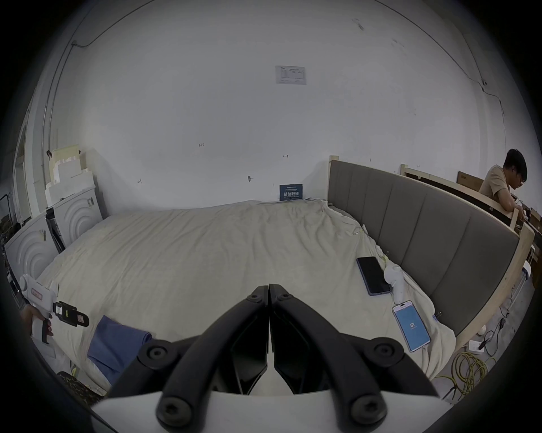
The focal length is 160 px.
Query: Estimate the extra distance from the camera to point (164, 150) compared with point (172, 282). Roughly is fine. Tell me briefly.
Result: Something like 55cm.
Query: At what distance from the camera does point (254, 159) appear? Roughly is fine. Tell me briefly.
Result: Close to 111cm.
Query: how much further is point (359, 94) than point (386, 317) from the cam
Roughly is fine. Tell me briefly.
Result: by 62cm
